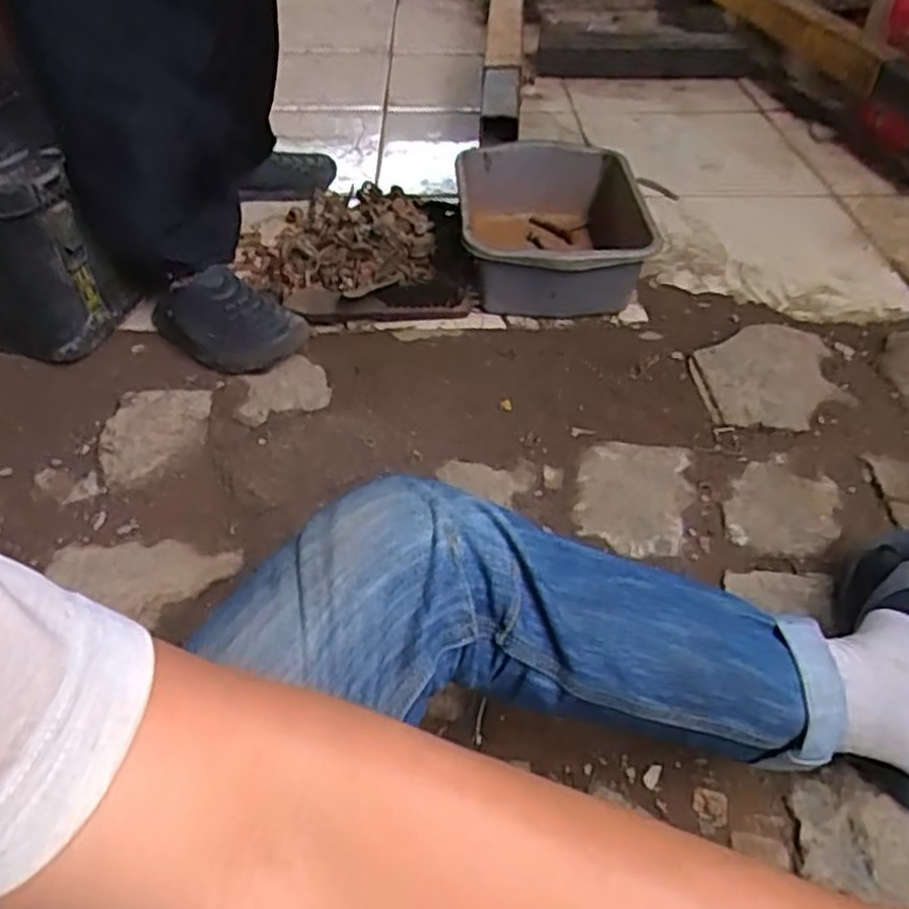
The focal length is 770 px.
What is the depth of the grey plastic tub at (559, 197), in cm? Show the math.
Endpoints: (461, 236), (660, 236)
Physical size ≈ 28.6 cm
Size in pixels = 660 − 461 = 199 px
Depth = focal length × physical size / size in pixels = 770 × 28.6 / 199 = 110.7 cm
